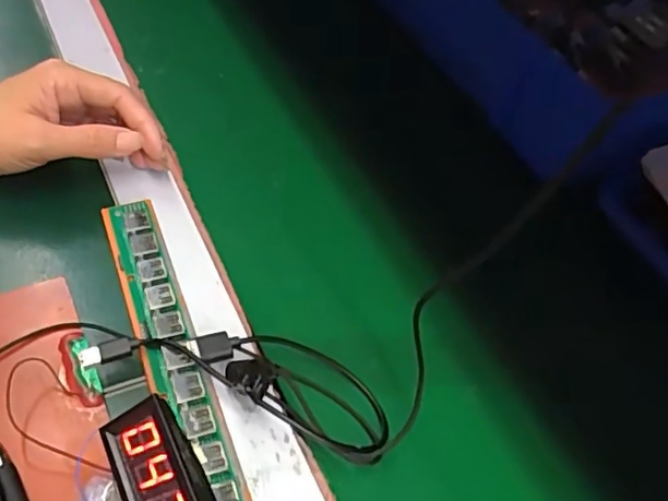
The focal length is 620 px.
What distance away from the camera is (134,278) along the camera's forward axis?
321 mm

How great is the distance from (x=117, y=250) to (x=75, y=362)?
7.3 centimetres

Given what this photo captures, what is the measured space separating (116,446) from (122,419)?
1.0 centimetres

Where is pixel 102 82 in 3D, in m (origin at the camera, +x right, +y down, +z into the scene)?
(-0.137, -0.099, 0.339)

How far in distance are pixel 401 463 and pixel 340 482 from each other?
0.100 ft

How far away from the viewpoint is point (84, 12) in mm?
458

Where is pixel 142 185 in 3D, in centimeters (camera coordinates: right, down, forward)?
(-12.5, -4.2, 38.0)

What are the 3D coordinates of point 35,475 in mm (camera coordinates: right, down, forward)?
(-137, 103, 267)

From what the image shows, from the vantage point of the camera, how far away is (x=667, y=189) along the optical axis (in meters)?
0.40

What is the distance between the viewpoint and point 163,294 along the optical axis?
313 millimetres

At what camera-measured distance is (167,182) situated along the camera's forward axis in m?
0.38

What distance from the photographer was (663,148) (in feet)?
1.32

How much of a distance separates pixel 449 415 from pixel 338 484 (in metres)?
0.06

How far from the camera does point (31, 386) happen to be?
0.919 ft

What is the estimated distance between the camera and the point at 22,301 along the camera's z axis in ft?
0.99

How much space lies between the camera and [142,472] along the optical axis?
0.23 m
